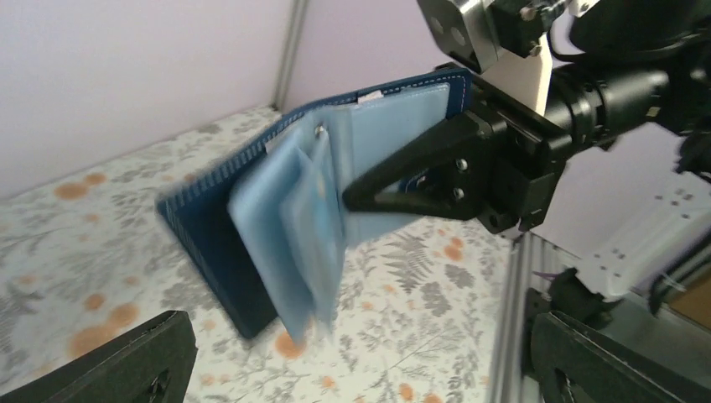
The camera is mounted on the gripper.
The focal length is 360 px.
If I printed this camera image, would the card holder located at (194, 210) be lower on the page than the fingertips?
No.
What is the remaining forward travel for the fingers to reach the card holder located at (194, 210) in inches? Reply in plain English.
That'd be 2.2 inches.
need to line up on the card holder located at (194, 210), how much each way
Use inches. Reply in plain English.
I'd say 2.6 inches to the left and 0.3 inches up.
